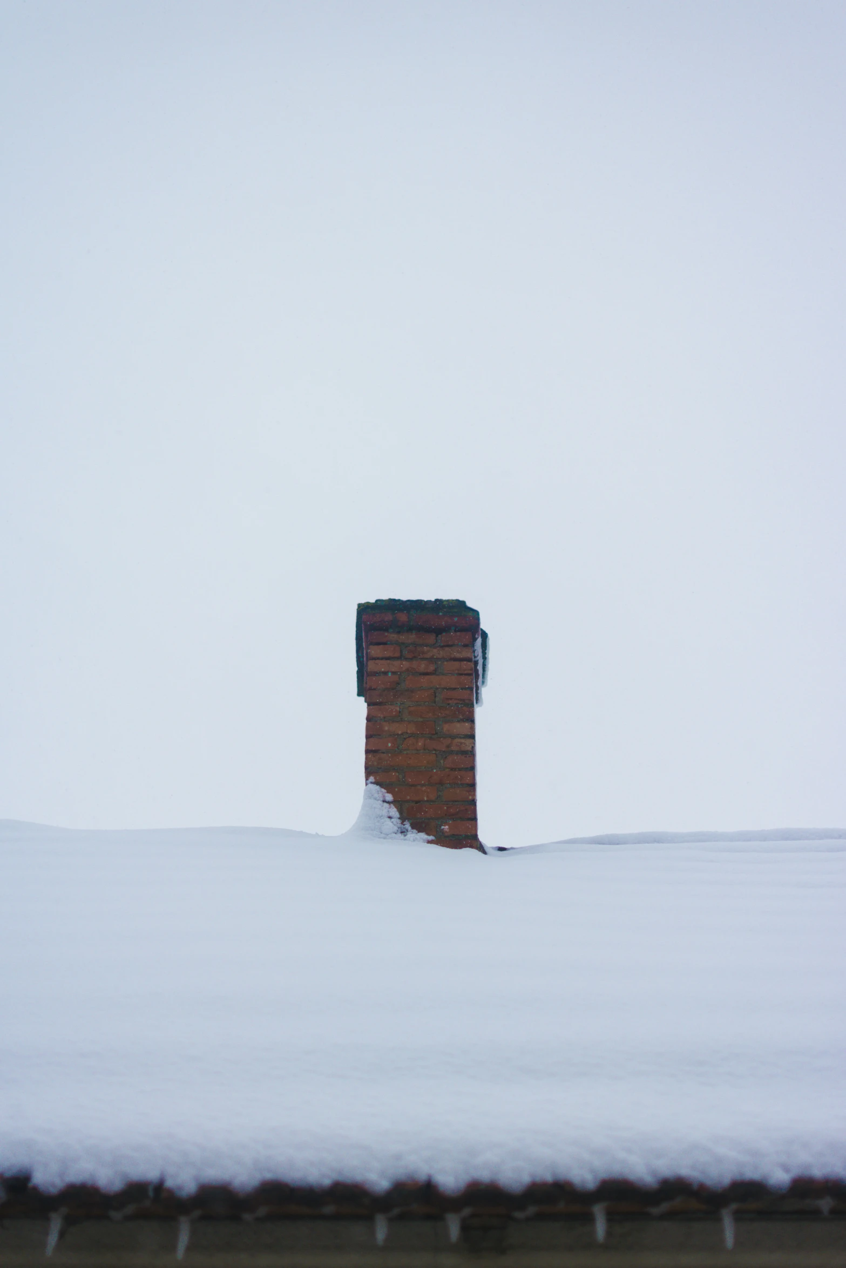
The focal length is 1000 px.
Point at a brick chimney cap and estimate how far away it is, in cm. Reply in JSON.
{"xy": [420, 620], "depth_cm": 430.6}
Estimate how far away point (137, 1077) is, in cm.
222.6
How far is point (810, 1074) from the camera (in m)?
2.28
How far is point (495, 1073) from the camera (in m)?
2.25
